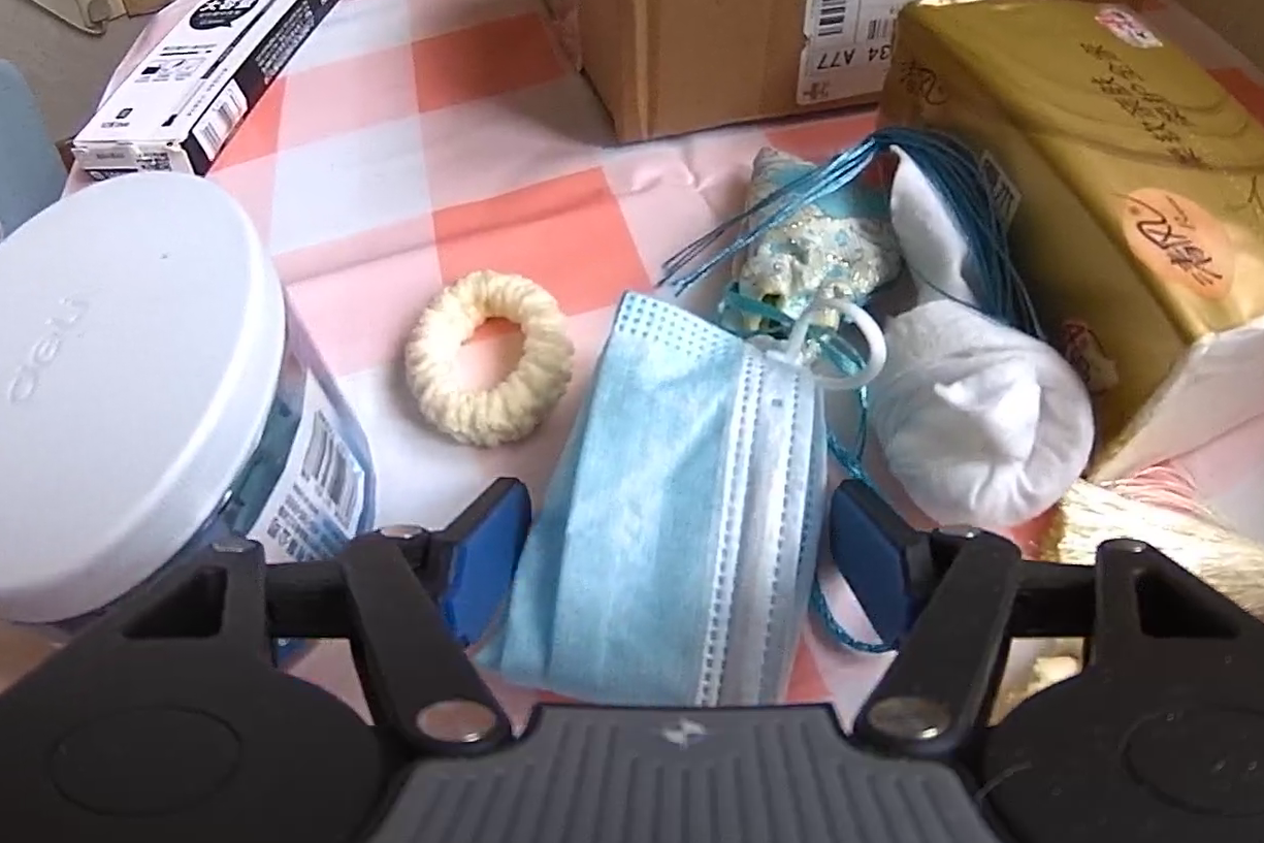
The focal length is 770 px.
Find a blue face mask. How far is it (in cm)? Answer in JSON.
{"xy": [667, 508], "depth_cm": 12.9}
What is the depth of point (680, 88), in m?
0.23
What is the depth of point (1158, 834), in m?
0.04
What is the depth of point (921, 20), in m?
0.20
